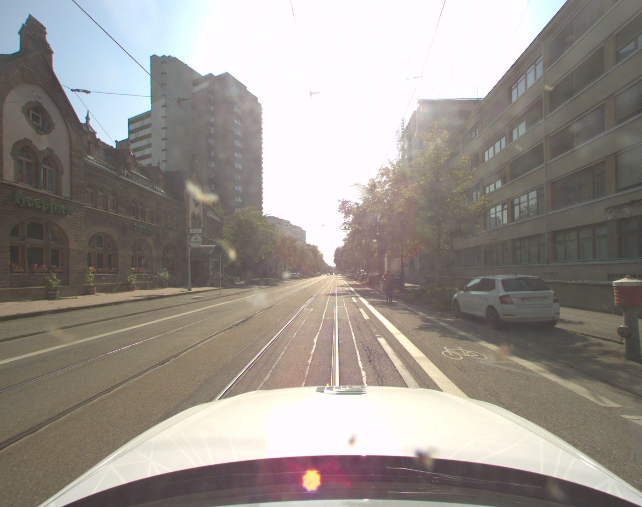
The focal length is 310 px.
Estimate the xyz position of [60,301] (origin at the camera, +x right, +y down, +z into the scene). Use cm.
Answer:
(-1247, 230, 1532)

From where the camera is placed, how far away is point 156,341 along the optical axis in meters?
7.01

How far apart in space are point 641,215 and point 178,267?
35105 millimetres

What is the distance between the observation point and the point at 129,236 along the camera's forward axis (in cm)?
2334

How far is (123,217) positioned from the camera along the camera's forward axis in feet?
74.3

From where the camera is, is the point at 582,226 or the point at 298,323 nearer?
the point at 298,323

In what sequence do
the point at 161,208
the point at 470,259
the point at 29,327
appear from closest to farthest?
the point at 29,327, the point at 161,208, the point at 470,259

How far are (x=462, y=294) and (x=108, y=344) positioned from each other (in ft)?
32.9

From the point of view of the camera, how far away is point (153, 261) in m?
26.0

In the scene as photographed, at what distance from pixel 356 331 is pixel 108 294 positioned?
1810 cm

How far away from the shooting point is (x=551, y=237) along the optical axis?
24.7 m

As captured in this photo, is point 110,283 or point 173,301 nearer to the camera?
point 173,301

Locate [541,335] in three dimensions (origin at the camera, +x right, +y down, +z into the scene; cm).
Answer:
(539, 196, 708)

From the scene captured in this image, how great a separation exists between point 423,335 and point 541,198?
26681 mm

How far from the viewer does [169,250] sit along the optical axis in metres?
29.0

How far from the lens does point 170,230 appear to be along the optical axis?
28.6 meters

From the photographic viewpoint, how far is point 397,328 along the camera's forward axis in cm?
802

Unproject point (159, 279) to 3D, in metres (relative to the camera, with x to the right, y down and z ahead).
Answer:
(-13.67, 2.26, 26.74)

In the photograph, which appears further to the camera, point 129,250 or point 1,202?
point 129,250

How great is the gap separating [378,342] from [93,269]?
1977 cm

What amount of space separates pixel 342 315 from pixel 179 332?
5.26m

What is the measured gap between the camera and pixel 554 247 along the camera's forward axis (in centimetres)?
2437

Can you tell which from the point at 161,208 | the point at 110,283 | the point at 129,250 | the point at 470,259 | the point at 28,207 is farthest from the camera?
the point at 470,259
